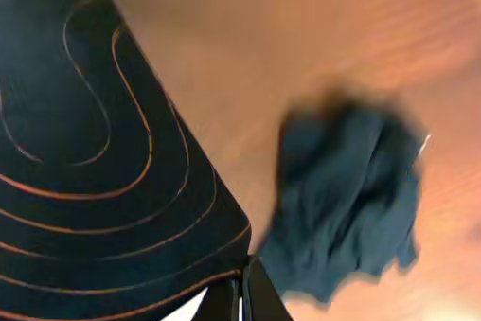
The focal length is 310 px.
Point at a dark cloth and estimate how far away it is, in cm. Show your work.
Position in the image: (348, 177)
Endpoints: (278, 190), (415, 217)
Apparent size = sqrt((415 - 278)^2 + (217 - 190)^2) = 140 px
Real size ≈ 13.9 cm
Depth = focal length * real size / apparent size = 310 * 13.9 / 140 = 30.8 cm
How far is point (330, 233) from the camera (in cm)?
28.8
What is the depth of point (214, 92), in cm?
31.1
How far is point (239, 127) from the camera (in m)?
0.320
